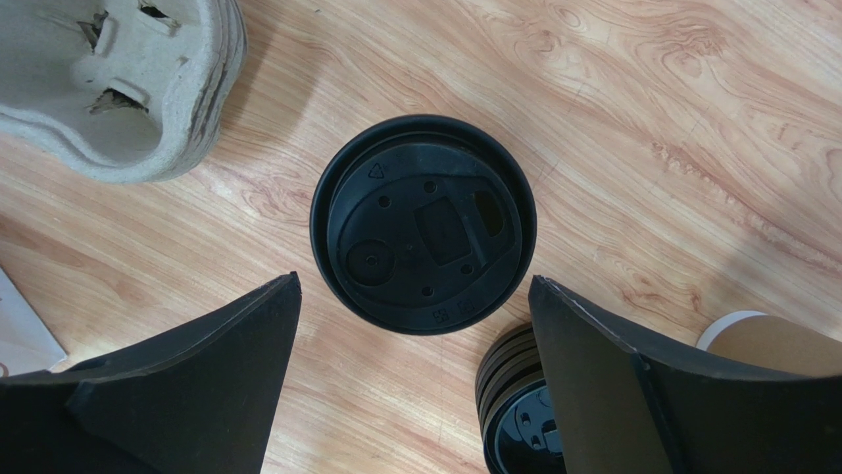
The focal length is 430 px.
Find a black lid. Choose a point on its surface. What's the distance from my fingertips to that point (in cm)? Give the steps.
Where the fingertips would meet: pixel (413, 284), depth ≈ 14.9 cm
Black lid: pixel (422, 212), depth ≈ 15.4 cm
Ahead = object depth − fingertip depth = 15.4 − 14.9 = 0.5 cm
Right of the fingertips ≈ 0.3 cm
Down from the fingertips ≈ -2.5 cm
Straight-line distance = √(ahead² + right² + down²) = √(0.5² + 0.3² + (-2.5)²) = 2.6 cm
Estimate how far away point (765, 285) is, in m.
0.27
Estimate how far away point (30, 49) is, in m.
0.19
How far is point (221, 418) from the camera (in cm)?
9.0
